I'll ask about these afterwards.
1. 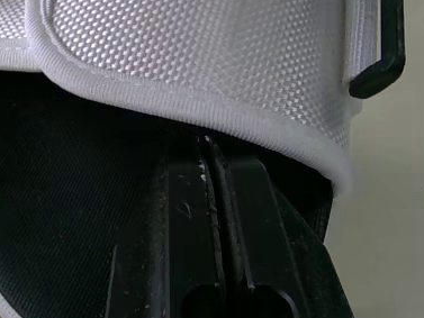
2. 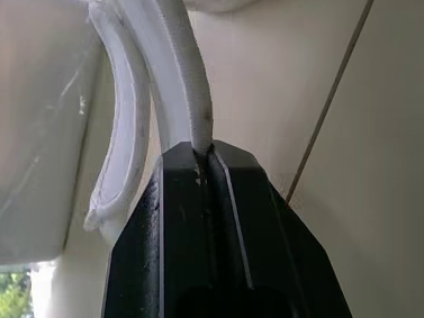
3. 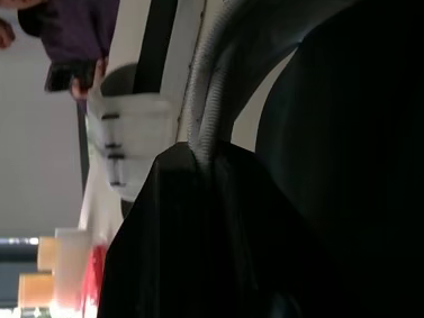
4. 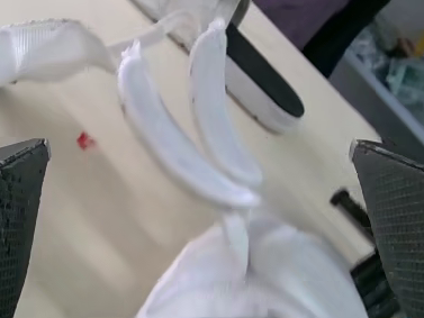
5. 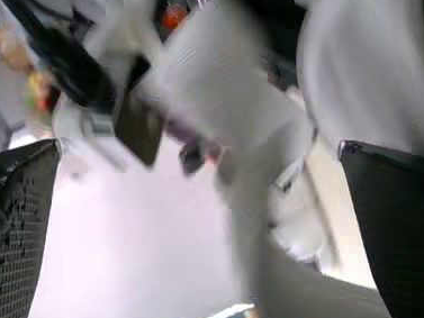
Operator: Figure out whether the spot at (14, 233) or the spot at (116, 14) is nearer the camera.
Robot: spot at (14, 233)
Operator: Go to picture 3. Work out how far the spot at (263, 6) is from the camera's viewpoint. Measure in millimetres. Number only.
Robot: 83
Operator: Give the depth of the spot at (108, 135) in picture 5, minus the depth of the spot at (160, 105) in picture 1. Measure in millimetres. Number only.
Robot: 74
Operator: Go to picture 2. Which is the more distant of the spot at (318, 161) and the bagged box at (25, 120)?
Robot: bagged box at (25, 120)
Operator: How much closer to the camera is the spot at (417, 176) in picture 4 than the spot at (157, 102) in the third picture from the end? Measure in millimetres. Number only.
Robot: 277
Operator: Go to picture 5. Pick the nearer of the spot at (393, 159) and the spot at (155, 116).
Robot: spot at (393, 159)
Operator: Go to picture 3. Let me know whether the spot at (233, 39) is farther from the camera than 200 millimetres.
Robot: nope
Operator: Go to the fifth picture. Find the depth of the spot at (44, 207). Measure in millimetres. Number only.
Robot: 92
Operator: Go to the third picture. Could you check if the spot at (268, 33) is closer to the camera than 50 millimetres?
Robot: nope
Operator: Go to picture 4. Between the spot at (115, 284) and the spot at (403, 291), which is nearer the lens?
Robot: spot at (403, 291)
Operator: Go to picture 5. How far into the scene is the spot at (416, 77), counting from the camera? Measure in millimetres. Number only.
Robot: 87
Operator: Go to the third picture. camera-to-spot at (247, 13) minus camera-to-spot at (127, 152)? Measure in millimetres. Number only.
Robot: -292
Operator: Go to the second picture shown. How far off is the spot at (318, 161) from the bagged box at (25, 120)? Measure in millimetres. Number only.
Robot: 296
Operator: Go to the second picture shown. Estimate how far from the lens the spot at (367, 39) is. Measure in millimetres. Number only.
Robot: 121
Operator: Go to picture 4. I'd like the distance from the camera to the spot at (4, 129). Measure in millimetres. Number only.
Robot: 178
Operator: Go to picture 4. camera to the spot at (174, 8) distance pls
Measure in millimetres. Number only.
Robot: 383
